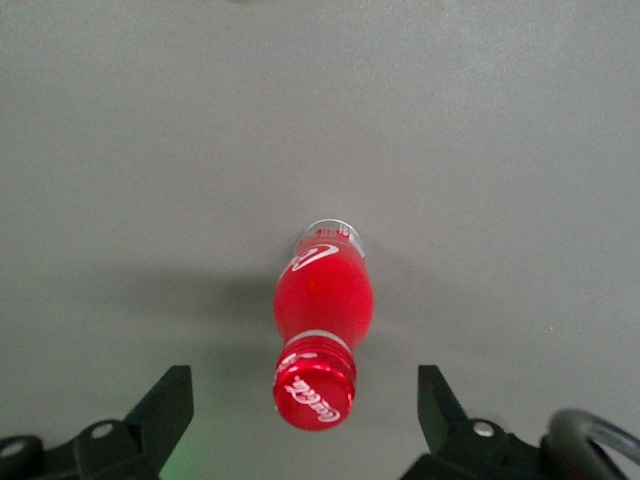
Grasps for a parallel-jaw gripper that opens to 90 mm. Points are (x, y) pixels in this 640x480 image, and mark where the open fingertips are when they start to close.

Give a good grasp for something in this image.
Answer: [[255, 331], [379, 336]]

